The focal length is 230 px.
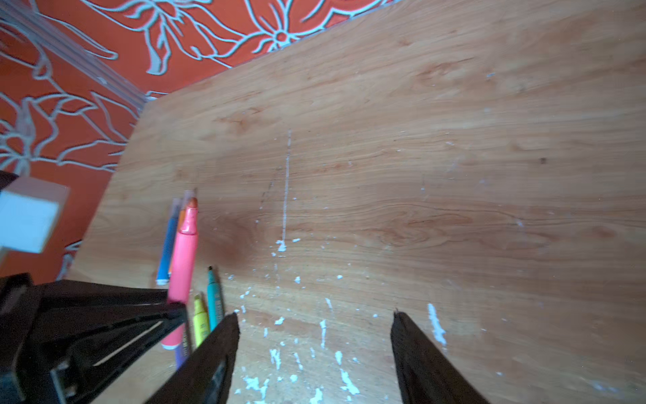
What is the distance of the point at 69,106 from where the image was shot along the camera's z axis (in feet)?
1.817

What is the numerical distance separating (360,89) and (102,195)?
70.7 cm

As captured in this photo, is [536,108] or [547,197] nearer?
[547,197]

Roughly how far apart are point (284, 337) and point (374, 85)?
31.2 cm

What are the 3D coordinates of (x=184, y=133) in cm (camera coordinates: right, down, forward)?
(-28.8, -12.8, 49.8)

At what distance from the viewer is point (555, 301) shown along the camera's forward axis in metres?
0.162

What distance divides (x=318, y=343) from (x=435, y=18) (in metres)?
0.402

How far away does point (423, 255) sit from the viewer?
210 mm

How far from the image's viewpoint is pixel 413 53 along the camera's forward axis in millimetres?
300

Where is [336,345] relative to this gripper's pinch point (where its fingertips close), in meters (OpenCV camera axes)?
(0.021, 0.083, 0.120)

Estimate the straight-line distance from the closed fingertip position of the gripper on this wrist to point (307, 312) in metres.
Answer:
0.157

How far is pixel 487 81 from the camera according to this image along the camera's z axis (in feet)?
0.794

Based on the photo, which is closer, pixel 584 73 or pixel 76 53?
pixel 584 73

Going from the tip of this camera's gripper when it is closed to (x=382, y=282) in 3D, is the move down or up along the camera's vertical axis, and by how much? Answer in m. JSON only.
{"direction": "down", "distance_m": 0.028}

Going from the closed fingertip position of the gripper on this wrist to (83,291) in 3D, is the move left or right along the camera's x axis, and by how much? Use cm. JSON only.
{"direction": "left", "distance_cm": 15.7}

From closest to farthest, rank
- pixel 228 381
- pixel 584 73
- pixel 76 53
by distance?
pixel 228 381 < pixel 584 73 < pixel 76 53

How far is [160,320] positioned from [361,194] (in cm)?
21.0

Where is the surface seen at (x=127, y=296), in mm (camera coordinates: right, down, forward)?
(-139, 70, 167)

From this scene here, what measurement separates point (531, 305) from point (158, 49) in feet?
2.478

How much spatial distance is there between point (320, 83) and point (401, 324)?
348 mm

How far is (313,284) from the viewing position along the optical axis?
0.246m

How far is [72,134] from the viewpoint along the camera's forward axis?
0.556m

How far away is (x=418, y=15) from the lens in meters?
0.320

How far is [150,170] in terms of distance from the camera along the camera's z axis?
0.503 meters

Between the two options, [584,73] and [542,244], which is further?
[584,73]

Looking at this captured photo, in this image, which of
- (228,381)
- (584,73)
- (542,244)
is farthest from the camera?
(584,73)

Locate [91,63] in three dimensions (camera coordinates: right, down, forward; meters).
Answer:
(-0.572, -0.315, 0.577)
